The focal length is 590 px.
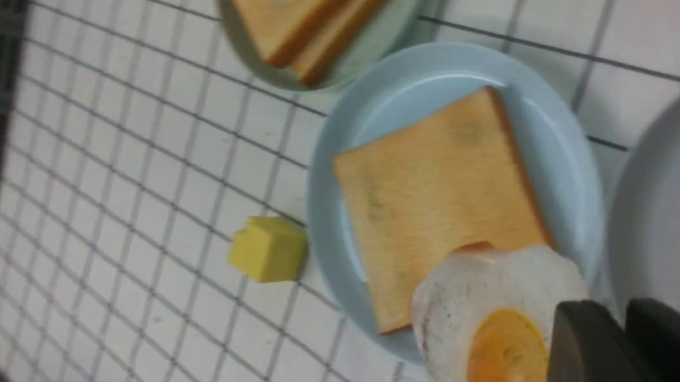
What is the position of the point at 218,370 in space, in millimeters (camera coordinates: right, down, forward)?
(-94, 139, 461)

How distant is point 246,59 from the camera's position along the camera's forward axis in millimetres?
428

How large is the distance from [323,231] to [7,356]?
1.562ft

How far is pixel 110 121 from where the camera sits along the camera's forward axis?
56.4cm

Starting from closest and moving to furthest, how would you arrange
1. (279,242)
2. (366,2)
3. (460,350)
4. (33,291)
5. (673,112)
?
1. (460,350)
2. (673,112)
3. (366,2)
4. (279,242)
5. (33,291)

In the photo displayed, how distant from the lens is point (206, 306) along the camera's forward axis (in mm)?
473

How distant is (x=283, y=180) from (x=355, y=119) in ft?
0.26

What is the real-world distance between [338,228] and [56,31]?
0.42 m

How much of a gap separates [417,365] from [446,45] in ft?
0.62

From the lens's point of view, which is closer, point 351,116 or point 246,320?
point 351,116

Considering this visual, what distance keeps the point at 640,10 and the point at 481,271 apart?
211 mm

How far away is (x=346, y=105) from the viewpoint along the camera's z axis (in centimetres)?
37.6

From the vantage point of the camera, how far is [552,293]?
5.04 inches

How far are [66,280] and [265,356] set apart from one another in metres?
0.27

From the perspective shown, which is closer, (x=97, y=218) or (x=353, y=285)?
(x=353, y=285)

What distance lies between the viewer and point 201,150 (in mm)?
485

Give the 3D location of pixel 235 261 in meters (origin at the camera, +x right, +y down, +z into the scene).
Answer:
(-0.072, 0.048, 0.407)

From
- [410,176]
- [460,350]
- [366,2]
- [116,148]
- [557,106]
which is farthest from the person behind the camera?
[116,148]

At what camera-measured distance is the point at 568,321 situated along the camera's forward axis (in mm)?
99

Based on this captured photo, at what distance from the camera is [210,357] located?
46.7cm

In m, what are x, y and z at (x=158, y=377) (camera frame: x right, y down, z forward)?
(-0.152, 0.158, 0.506)

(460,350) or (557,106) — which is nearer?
(460,350)

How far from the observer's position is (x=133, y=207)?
1.764 ft
